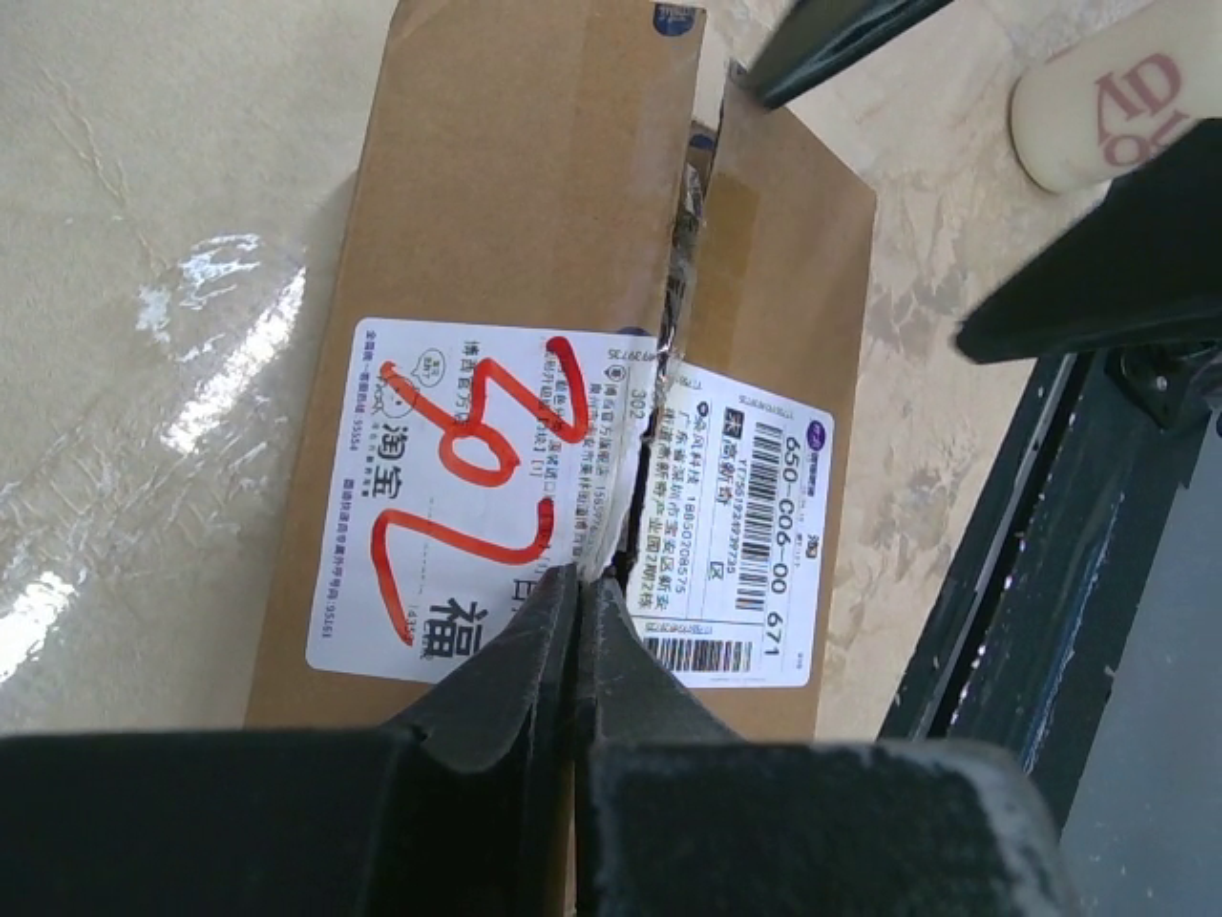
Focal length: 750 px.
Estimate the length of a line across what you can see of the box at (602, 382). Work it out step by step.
Physical size ≈ 13.9 cm
Edges: (323, 348), (850, 413)
Size in pixels = √((850 − 323)² + (413 − 348)²) = 531 px
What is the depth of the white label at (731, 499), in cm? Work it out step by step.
Physical size ≈ 7.4 cm
Edges: (714, 687), (743, 385)
Size in pixels = √((743 − 714)² + (687 − 385)²) = 303 px
Distance = focal length × physical size ÷ size in pixels = 750 × 7.4 ÷ 303 = 18.3 cm
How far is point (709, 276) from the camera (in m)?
0.17
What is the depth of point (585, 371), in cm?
15.5
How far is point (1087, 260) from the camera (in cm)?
17.8
